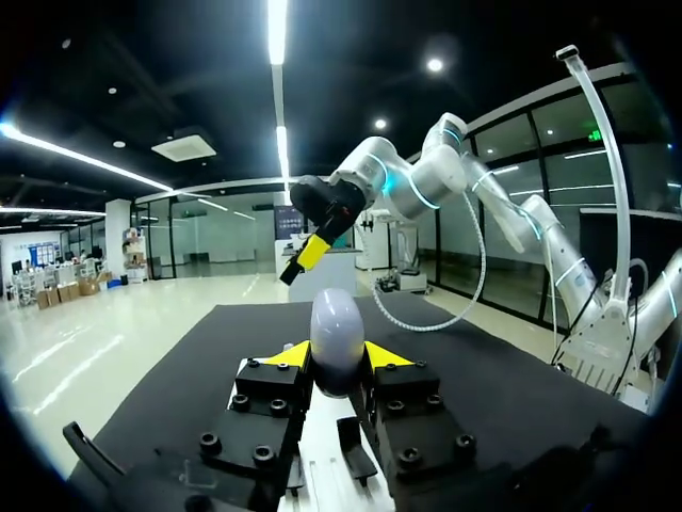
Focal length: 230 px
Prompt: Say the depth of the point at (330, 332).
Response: 9.7 centimetres

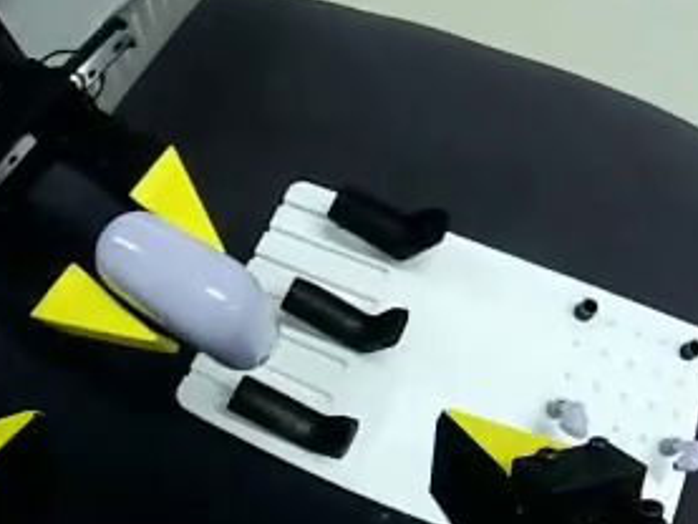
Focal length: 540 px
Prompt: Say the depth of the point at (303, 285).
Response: 28.0 centimetres

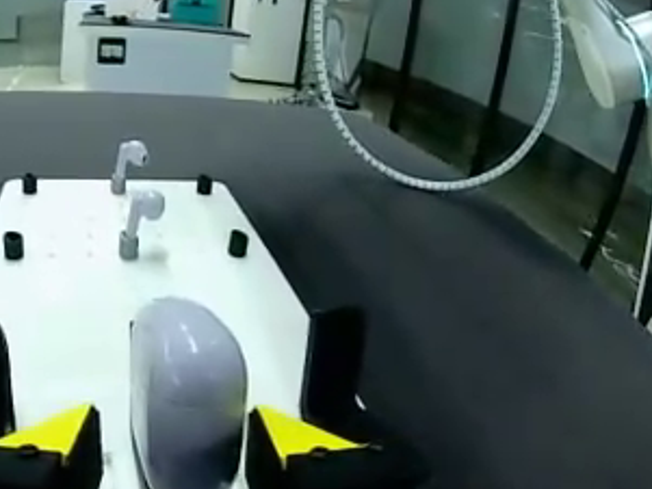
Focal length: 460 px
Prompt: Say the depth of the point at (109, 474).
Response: 11.5 centimetres

